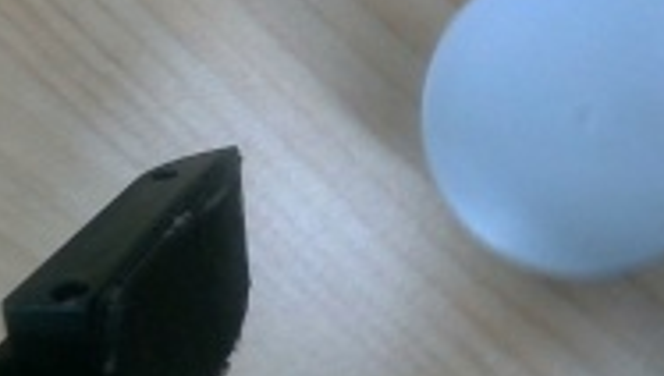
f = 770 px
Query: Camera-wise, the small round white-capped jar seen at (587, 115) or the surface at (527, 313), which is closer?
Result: The small round white-capped jar seen at (587, 115)
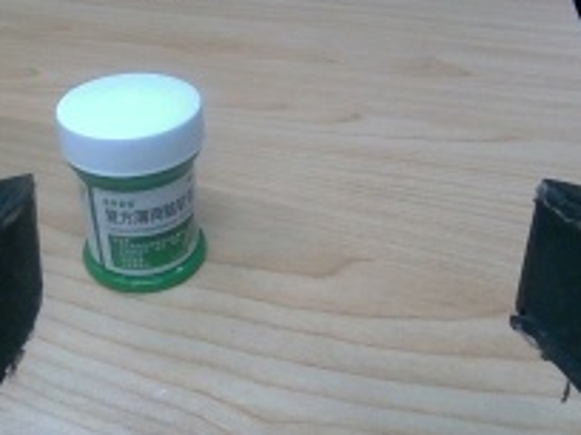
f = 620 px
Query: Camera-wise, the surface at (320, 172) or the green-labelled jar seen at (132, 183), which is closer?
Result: The green-labelled jar seen at (132, 183)
